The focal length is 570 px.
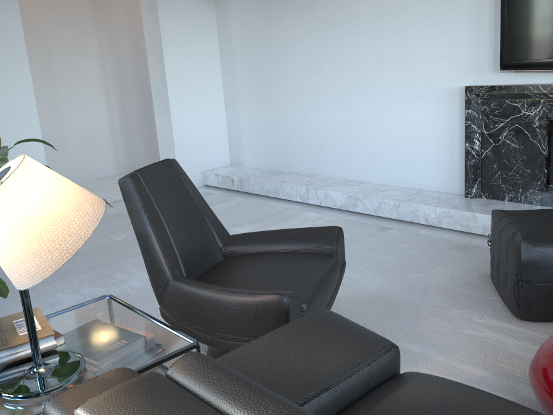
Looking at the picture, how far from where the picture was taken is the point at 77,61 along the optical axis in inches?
252

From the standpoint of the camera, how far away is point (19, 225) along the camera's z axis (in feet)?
4.46

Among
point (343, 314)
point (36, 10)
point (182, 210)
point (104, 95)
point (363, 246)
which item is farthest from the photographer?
point (104, 95)

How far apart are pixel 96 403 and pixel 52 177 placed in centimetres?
62

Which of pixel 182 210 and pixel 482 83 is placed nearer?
pixel 182 210

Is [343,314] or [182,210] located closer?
[182,210]

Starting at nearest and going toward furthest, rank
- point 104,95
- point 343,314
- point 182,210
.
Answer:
point 182,210, point 343,314, point 104,95

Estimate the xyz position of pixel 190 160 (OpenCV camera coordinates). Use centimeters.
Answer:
(-86, -47, 572)

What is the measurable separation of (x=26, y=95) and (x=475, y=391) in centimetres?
422

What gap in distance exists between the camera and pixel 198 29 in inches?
219

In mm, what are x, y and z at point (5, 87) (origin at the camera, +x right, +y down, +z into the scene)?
(-2133, -947, 4440)

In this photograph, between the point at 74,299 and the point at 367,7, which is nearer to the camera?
the point at 74,299

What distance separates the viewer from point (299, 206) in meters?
4.77

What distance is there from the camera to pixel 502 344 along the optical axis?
7.74 feet

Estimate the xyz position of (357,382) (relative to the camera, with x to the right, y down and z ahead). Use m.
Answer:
(0.21, 0.46, 1.51)

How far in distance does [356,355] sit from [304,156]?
12.3ft

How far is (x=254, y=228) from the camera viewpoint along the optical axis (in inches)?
166

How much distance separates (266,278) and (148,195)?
1.90 feet

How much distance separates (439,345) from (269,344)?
1044mm

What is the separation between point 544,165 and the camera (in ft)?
11.9

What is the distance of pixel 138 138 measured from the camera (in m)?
7.06

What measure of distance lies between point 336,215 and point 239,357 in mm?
2943

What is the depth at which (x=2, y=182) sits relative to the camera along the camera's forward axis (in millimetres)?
1345
